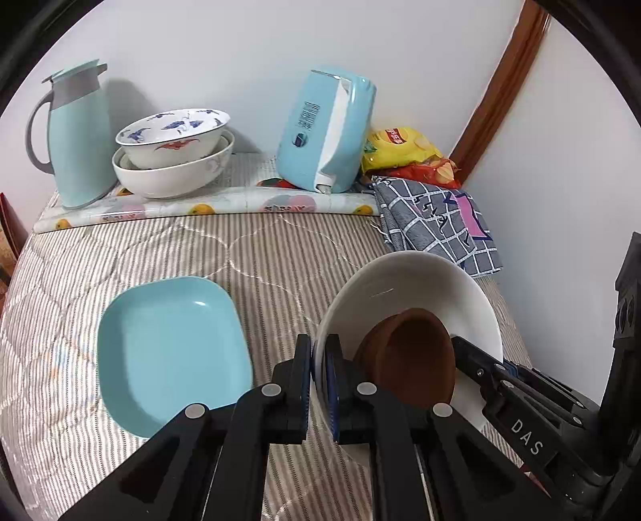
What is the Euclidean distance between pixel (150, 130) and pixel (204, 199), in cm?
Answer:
The distance is about 19.3 cm.
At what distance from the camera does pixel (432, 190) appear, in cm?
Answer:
Roughly 37.8 cm.
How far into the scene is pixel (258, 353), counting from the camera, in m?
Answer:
Depth: 0.230 m.
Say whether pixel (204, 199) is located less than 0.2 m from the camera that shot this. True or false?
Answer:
false
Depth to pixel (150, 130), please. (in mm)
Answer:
Estimated at 287 mm.
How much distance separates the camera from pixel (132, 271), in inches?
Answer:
Approximately 9.2 in.
